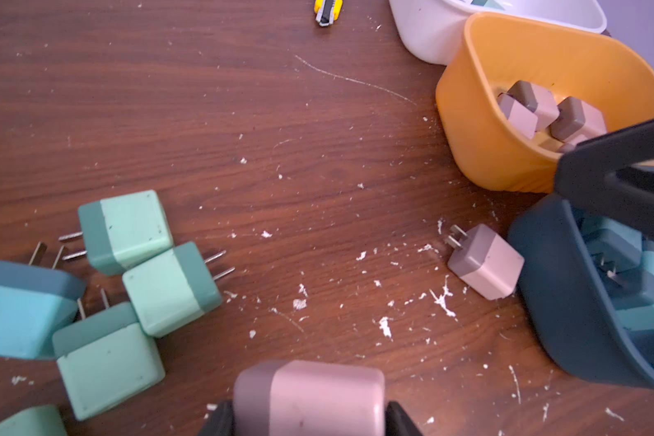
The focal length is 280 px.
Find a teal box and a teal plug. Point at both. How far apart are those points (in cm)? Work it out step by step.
Teal box: at (172, 290), depth ≈ 16.6 cm
Teal plug: at (125, 231), depth ≈ 17.2 cm
Gap across the image ≈ 4.6 cm
Depth gap = 17.2 - 16.6 = 0.6 cm
Distance = √(gap across the image² + depth gap²) = √(4.6² + 0.6²) = 4.6 cm
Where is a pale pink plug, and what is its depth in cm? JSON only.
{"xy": [485, 262], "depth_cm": 21.9}
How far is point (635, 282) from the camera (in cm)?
23.0
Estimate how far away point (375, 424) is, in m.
0.072
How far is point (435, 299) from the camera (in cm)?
23.1
